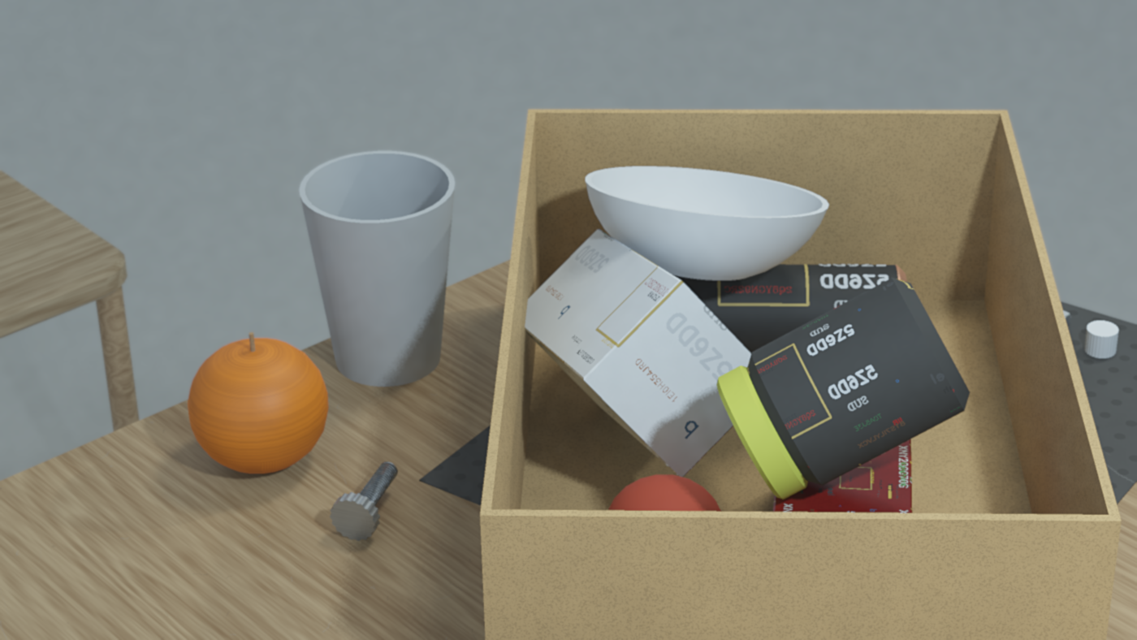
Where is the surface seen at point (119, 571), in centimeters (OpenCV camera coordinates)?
(-21.6, 12.1, 114.3)

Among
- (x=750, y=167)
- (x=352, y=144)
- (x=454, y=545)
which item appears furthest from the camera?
(x=352, y=144)

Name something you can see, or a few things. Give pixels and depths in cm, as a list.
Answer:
- jar (843, 389): 100.8 cm
- cup (382, 261): 123.1 cm

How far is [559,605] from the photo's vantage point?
3.257 feet

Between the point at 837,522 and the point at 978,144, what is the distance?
38.9 cm

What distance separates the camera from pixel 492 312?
134.7cm

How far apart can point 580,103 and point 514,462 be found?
103.96 inches

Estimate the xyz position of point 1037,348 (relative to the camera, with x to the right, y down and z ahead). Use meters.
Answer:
(0.227, 0.014, 1.151)

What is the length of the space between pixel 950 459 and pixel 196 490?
1.255 ft

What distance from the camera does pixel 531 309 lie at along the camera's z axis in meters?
1.215

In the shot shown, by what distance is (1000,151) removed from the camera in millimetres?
1279

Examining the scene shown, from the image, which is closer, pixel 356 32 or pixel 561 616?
pixel 561 616

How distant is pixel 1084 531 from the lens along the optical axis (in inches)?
37.93

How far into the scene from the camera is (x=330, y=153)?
3599mm

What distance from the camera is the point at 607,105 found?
146.75 inches

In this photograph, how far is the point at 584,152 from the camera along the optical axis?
1304mm

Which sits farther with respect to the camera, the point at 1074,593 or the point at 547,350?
the point at 547,350

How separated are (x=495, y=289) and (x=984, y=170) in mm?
286
